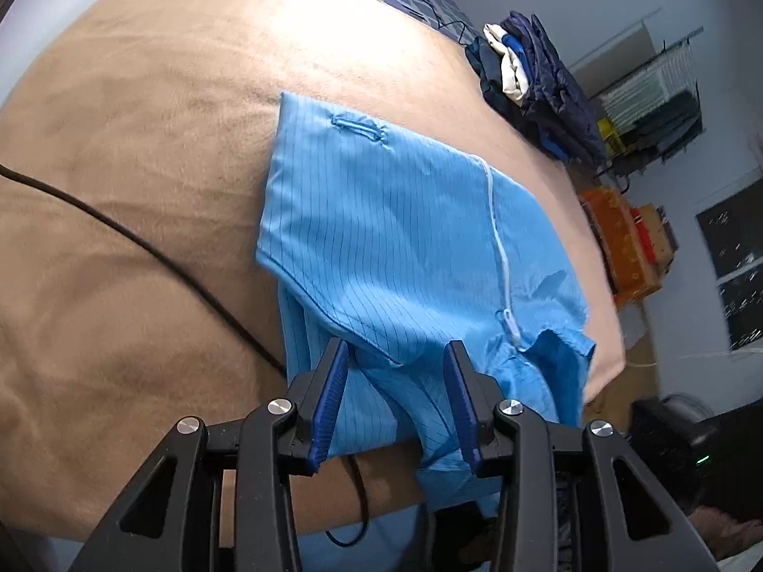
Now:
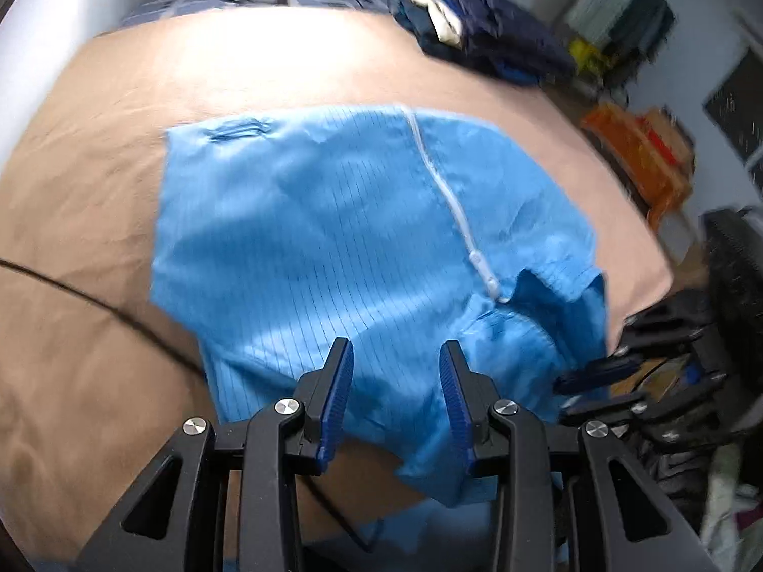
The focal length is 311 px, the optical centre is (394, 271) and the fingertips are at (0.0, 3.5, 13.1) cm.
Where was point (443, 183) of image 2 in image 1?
[500, 242]
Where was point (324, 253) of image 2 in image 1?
[415, 278]
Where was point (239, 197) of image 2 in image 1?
[357, 196]
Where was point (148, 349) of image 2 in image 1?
[208, 320]
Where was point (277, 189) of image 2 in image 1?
[387, 203]
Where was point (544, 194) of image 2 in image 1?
[562, 272]
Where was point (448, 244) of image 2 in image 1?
[492, 294]
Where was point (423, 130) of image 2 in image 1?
[495, 188]
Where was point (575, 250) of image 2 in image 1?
[570, 323]
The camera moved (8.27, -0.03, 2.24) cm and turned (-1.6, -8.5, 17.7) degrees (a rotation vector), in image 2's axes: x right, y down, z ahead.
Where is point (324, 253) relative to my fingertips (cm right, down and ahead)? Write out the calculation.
Match in image 1: (415, 278)
Lens distortion: small
Corrected for the turn = (415, 278) rotated by (1.6, 8.5, -17.7) degrees = (461, 255)
Parallax in x = 461 − 324 = 137 px
Pixels from centre = 461 − 394 = 67 px
Depth = (focal length × move right − pixels from centre × move ahead) ÷ parallax = (311 × 8.27 − 67 × 2.24) ÷ 137 = (2571.97 − 150.08) ÷ 137 = 2421.89 ÷ 137 = 17.7 cm
Right of the camera = (x − centre x) × depth ÷ focal length = (324 − 394) × 17.7 ÷ 311 = -4.0 cm
Down from the camera = (y − centre y) × depth ÷ focal length = (253 − 271) × 17.7 ÷ 311 = -1.0 cm
From the fingertips = (right, down, depth) − fingertips = (-4.0, -1.0, 17.7) − (0.0, 3.5, 13.1) = (-4.0, -4.5, 4.6) cm
Would the fingertips close on that exact spot? no
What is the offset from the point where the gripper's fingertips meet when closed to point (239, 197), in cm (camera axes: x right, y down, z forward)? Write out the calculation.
Match in image 1: (357, 196)
Lens distortion: too large to triangulate
Depth by eye ≈ 16.0 cm
Right of the camera ≈ -9.0 cm
Down from the camera ≈ -4.3 cm
From the fingertips = (right, down, depth) − fingertips = (-9.0, -4.3, 16.0) − (0.0, 3.5, 13.1) = (-9.0, -7.8, 2.9) cm
Would the fingertips close on that exact spot? no
